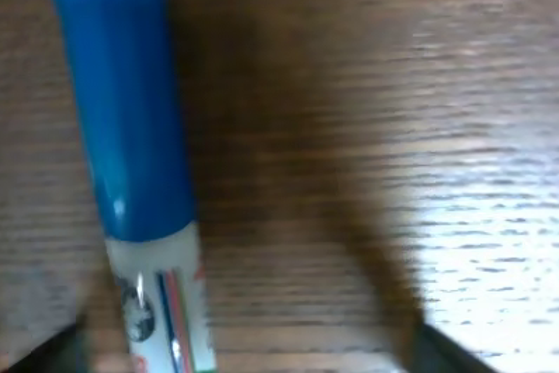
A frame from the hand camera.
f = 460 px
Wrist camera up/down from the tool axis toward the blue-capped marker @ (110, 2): up
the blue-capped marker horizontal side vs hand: left
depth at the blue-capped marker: 2.3 inches
